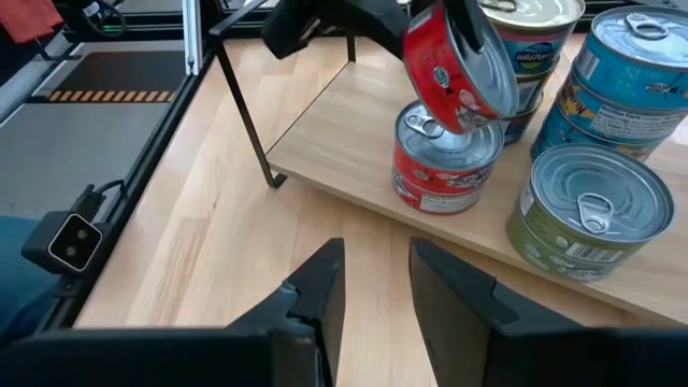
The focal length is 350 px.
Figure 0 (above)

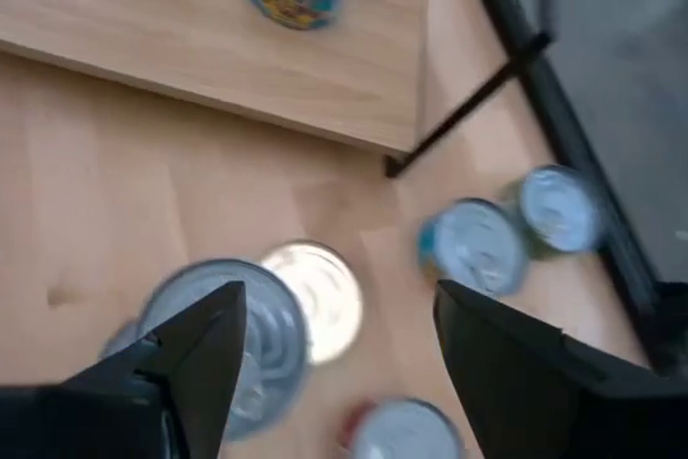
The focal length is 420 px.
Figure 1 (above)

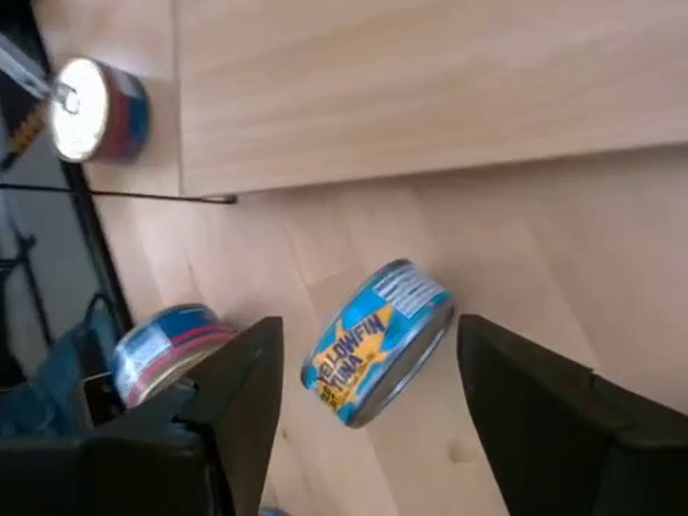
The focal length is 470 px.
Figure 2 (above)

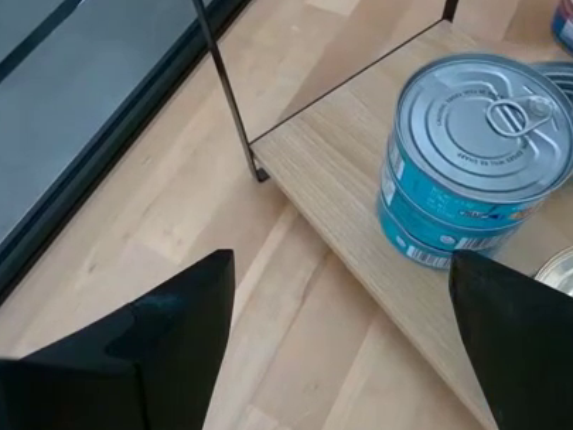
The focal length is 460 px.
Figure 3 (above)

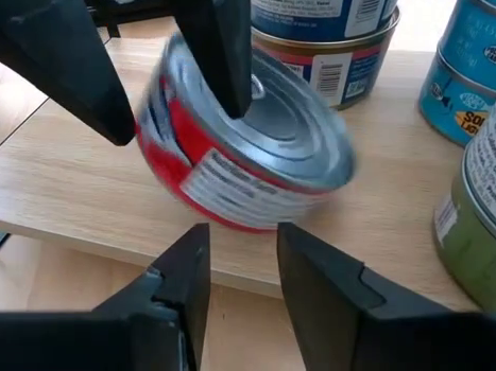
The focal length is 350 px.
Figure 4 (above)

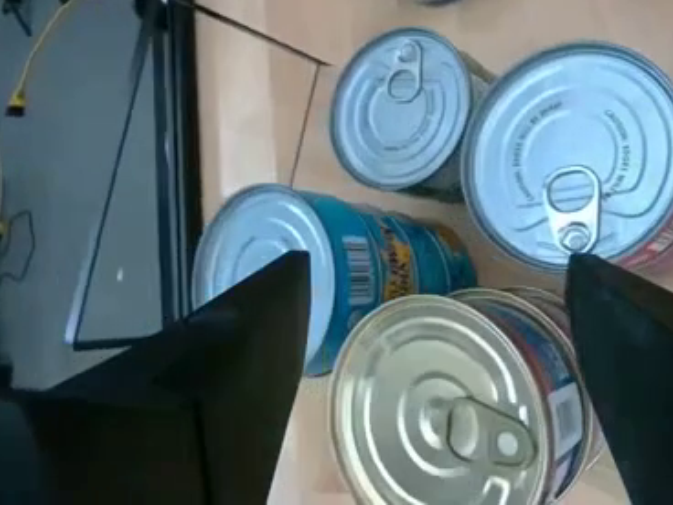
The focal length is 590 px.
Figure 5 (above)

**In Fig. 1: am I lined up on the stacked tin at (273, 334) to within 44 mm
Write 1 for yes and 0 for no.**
0

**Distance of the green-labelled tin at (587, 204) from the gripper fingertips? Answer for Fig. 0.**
Around 198 mm.

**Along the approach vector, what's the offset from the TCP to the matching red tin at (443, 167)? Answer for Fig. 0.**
Around 153 mm.

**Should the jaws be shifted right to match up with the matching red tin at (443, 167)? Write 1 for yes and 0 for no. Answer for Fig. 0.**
1

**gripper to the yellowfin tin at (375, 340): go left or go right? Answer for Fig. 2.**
Right.

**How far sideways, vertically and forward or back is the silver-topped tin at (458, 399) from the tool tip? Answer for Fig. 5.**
Right: 13 mm; down: 76 mm; forward: 59 mm.

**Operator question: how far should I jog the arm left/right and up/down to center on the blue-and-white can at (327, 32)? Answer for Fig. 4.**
Right: 46 mm; up: 64 mm.

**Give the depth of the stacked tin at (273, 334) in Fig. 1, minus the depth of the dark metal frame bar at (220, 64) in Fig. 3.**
-50 mm.

